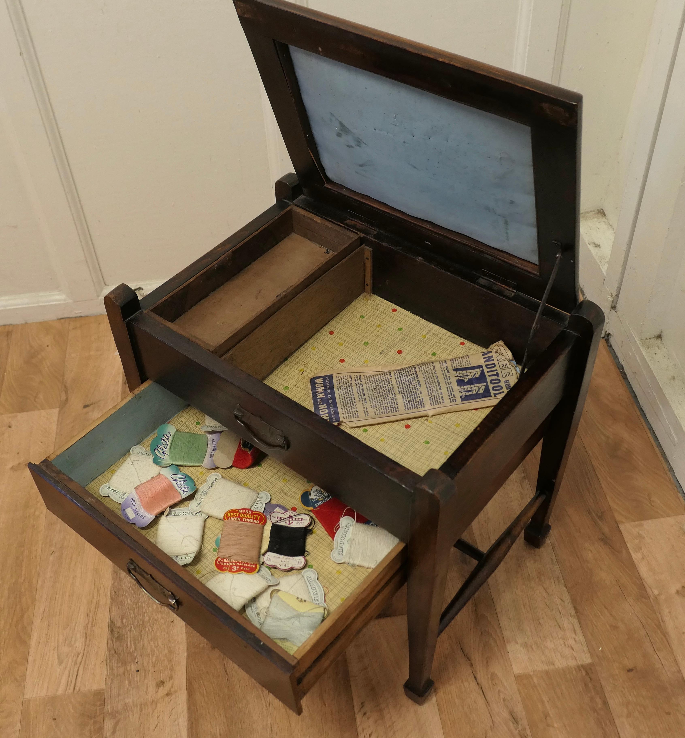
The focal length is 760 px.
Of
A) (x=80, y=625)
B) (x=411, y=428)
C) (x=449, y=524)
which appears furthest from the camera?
(x=80, y=625)

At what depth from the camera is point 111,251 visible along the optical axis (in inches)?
80.0

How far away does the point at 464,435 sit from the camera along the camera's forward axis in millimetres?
1174

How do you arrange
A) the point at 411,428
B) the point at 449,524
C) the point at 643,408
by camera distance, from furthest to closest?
the point at 643,408 > the point at 411,428 > the point at 449,524

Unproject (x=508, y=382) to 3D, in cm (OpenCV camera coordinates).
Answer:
(27, 2, 121)

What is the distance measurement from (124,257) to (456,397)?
120cm

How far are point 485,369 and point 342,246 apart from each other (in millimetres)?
327

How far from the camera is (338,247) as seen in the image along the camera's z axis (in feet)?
4.41

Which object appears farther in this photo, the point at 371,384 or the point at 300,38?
the point at 371,384

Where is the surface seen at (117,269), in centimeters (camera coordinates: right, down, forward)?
(-62, -27, 208)

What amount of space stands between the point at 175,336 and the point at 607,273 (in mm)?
1229

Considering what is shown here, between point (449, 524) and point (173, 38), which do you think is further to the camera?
point (173, 38)

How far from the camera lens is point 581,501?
66.1 inches

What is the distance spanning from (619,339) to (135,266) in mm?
1303

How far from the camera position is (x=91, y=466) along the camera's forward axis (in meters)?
1.23

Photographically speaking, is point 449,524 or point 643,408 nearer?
point 449,524

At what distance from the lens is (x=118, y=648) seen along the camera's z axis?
1.48 metres

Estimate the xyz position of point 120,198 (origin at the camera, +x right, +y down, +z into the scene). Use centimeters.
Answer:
(-56, -43, 192)

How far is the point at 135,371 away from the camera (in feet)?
4.14

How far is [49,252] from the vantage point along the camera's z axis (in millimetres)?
2002

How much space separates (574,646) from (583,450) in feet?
1.59

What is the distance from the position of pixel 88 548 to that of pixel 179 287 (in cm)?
72

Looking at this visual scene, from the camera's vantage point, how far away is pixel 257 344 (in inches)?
47.8
